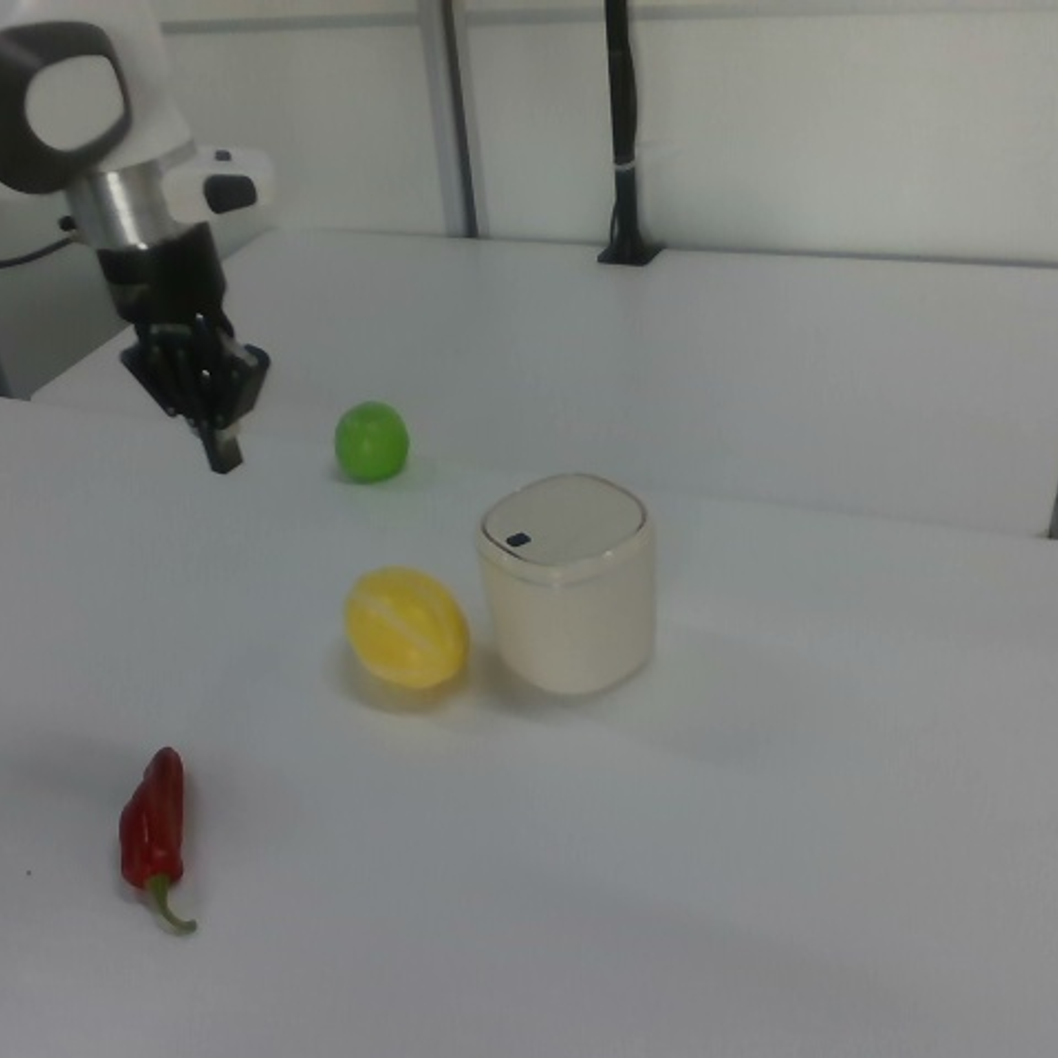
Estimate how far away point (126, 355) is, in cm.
93.8
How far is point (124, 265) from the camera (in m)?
0.843
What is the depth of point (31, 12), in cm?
73.1
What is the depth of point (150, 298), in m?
0.852
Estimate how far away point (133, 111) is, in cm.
79.4
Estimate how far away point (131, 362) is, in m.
0.939
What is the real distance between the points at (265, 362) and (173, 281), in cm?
8.0
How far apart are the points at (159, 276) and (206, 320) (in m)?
0.042
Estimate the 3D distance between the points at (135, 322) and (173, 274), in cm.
4.4
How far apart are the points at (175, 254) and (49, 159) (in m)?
0.127
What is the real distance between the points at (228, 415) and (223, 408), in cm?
0.5
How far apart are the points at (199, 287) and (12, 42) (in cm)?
19.6
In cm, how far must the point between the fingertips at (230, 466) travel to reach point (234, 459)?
1.8
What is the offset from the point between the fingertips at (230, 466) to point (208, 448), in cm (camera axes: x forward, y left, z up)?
-1.6, 1.3, 1.2
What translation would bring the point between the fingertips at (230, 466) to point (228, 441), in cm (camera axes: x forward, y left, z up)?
-2.5, -0.2, 1.6
